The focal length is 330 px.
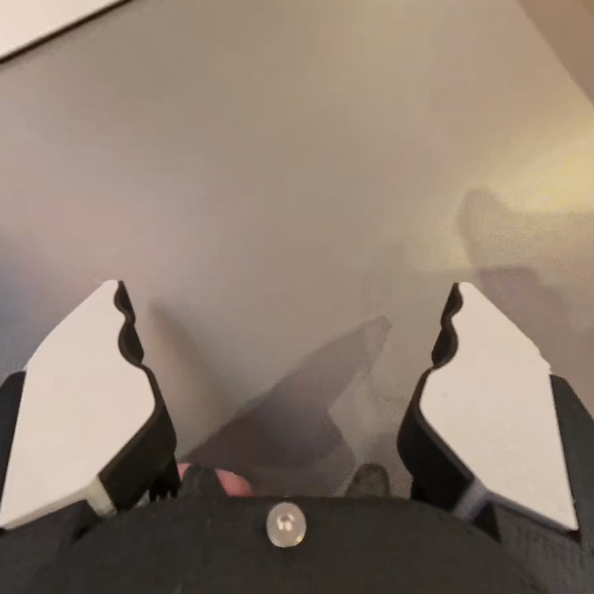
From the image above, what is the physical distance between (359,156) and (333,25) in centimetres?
7.8

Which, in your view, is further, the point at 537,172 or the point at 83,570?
the point at 537,172

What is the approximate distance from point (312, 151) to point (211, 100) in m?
0.058

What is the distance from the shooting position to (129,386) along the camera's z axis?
0.074 meters

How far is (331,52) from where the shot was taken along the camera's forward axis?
0.585 ft

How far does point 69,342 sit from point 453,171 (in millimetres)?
186

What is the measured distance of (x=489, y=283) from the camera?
0.549 ft

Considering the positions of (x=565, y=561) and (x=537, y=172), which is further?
(x=537, y=172)

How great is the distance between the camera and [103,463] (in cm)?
5.9

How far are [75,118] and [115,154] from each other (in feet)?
0.090

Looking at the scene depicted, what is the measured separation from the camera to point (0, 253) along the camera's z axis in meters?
0.146

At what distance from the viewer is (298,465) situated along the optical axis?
145 mm

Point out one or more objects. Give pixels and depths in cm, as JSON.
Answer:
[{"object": "bare grey table", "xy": [278, 160], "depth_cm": 16.6}]

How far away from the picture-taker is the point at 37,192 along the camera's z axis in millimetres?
151

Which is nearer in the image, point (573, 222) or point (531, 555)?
point (531, 555)

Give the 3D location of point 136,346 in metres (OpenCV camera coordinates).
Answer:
(-0.049, 0.015, 0.098)

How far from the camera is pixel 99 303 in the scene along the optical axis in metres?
0.101

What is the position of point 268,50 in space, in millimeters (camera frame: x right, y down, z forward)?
(-16, -132, 175)
